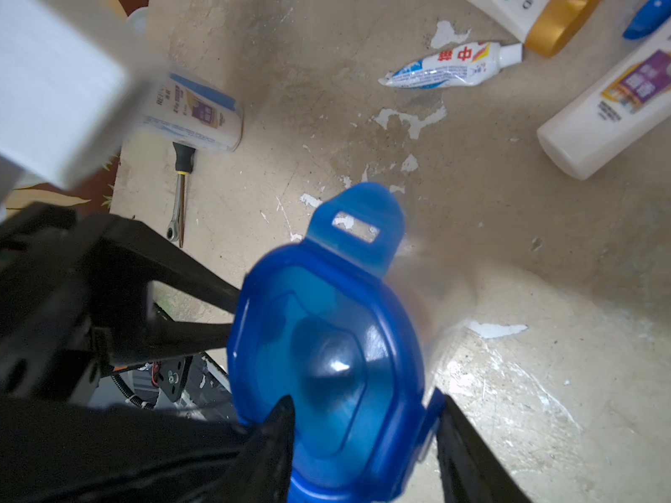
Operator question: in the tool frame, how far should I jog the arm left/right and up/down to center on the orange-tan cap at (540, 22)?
right by 11.0 cm, up by 12.8 cm
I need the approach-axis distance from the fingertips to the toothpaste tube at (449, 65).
18.2 cm
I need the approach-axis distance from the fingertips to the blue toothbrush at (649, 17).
13.5 cm
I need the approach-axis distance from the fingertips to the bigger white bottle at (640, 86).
10.6 cm
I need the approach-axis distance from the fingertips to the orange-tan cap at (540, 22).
15.6 cm
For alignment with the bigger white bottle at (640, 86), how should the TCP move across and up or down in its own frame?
right by 14.4 cm, up by 9.3 cm
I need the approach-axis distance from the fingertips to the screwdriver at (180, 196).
32.9 cm
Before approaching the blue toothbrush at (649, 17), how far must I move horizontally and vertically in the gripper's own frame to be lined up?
right by 16.0 cm, up by 12.6 cm
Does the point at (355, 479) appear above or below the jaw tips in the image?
below
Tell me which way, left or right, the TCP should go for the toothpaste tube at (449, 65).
right
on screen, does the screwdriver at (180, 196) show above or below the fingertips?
above
